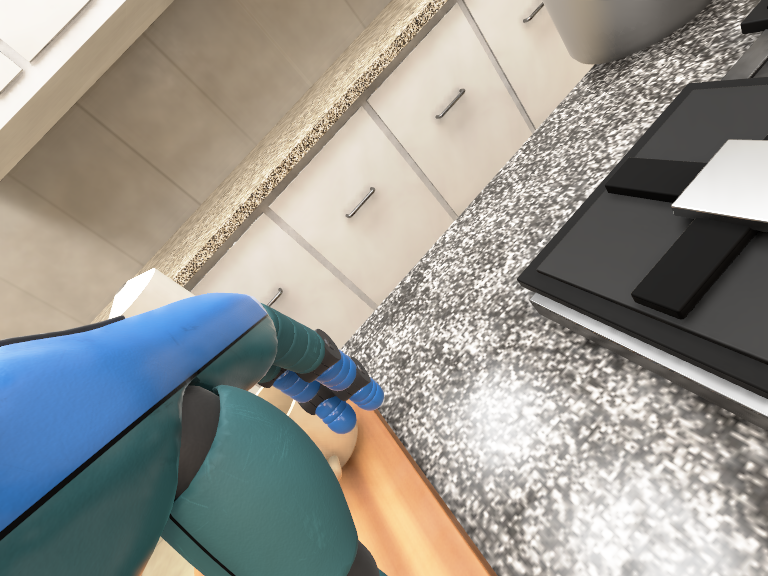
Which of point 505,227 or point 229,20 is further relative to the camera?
point 229,20

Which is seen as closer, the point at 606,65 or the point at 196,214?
the point at 606,65

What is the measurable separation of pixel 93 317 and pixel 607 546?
2.684 metres

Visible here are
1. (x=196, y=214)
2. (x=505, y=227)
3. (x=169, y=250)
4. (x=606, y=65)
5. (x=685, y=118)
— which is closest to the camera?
(x=685, y=118)

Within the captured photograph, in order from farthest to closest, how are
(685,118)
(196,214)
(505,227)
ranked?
(196,214) → (505,227) → (685,118)

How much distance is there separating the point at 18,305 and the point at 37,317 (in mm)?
98

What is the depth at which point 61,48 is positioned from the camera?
1370 millimetres

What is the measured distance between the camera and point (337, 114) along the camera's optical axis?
67.00 inches

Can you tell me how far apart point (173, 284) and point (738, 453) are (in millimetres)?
794

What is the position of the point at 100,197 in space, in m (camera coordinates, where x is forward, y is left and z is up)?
(2.179, 1.426, 0.455)

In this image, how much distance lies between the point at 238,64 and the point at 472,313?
90.39 inches

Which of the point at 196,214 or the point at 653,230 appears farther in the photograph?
the point at 196,214

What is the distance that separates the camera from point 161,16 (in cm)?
204.9

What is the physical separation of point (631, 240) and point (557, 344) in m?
0.104

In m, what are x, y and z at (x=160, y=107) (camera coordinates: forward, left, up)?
(2.162, 1.116, 0.901)

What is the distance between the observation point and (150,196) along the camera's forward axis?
2.269 m

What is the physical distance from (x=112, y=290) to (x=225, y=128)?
106.4 cm

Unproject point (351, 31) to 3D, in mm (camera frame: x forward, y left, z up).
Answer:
(2419, 181, 1432)

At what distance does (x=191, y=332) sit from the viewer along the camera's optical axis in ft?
0.301

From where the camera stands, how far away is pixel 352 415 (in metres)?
0.202

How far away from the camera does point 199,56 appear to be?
2.162m

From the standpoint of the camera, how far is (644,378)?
315 millimetres

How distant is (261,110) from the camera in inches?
92.80
